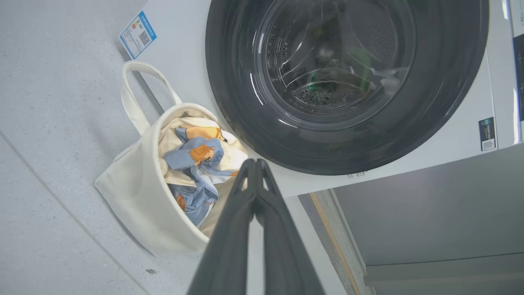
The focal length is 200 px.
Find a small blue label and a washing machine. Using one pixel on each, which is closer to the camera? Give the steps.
Small blue label: at (139, 36), depth ≈ 50.8 cm
Washing machine: at (364, 89), depth ≈ 41.1 cm
Depths: 41.1 < 50.8
Answer: washing machine
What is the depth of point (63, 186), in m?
0.366
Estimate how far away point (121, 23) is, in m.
0.592
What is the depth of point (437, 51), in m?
0.329
